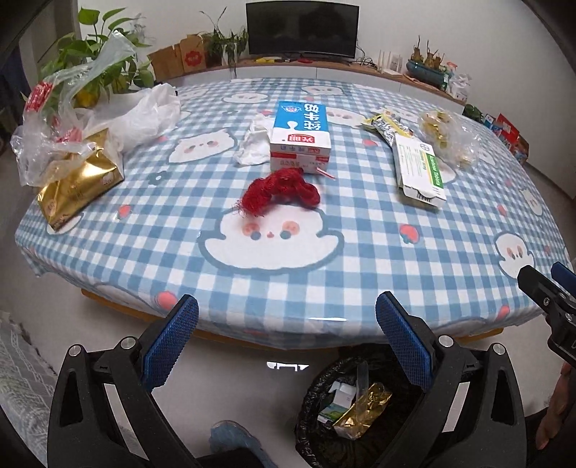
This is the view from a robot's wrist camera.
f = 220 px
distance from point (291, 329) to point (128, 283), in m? The real-world distance between point (291, 329) and point (128, 283) is approximately 0.156 meters.
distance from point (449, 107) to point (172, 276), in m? The real-world distance between point (449, 107) and point (172, 276) is approximately 1.852 meters.
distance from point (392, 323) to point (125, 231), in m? The real-world distance between point (392, 323) and point (125, 231) is approximately 0.262 meters.
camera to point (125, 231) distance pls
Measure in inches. Seen from the camera, point (125, 231) lies at a depth of 8.0 inches.
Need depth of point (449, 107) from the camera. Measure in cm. Along the camera's viewing axis, point (449, 107) is 107.6 centimeters out.
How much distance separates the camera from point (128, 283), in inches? From where the picture was taken, point (128, 283) is about 6.6 inches away.
